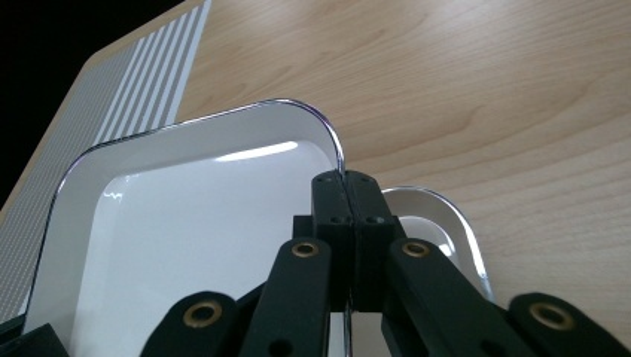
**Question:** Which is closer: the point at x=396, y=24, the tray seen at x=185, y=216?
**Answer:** The tray seen at x=185, y=216

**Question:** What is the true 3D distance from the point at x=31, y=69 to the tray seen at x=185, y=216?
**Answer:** 85.3 cm

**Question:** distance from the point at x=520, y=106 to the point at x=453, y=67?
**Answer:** 5.0 cm

